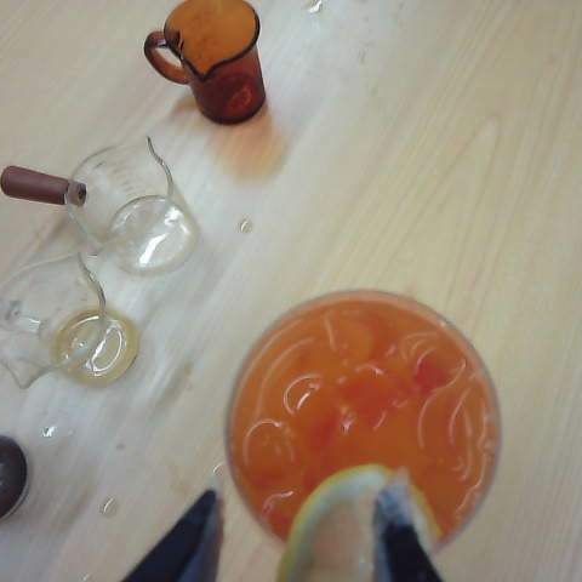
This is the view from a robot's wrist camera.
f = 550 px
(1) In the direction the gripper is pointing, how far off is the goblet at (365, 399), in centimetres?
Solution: Around 5.3 cm to go.
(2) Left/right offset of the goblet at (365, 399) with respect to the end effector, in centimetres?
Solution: Roughly 1.3 cm to the right for the goblet at (365, 399).
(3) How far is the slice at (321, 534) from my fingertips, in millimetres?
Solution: The fingertips are 11 mm from the slice at (321, 534).
